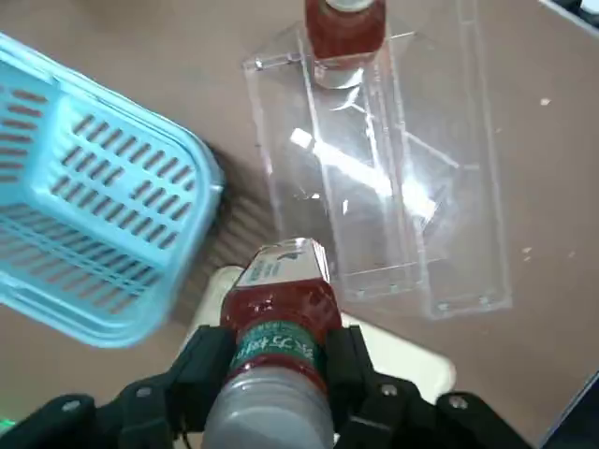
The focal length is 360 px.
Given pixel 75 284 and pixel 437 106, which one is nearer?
pixel 75 284

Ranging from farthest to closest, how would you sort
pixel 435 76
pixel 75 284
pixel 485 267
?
pixel 485 267 > pixel 435 76 > pixel 75 284

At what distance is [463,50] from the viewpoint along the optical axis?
464 mm

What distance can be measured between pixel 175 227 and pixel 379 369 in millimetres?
362

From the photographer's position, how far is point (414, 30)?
1.519 feet

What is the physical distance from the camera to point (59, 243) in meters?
0.45

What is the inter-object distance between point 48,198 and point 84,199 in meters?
0.05

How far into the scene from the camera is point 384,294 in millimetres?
517

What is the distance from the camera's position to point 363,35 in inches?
10.38

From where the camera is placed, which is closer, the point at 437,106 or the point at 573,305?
the point at 437,106

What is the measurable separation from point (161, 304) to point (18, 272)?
0.547ft

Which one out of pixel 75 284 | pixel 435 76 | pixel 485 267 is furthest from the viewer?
pixel 485 267

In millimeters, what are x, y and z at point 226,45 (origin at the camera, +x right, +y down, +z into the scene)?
(-100, -243, 477)

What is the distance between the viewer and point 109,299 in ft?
1.33

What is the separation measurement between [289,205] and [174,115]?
0.657 ft

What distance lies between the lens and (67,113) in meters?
0.50

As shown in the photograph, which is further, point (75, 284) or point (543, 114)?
point (543, 114)

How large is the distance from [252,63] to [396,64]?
7.46 inches

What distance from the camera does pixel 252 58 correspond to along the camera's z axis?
0.48 m

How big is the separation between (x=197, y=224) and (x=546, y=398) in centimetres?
56.0

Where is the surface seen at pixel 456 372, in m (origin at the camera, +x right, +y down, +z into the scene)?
(0.227, 0.213, 0.531)

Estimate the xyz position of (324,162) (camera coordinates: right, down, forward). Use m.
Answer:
(0.030, -0.090, 0.493)

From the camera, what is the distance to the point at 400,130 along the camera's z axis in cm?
48.2
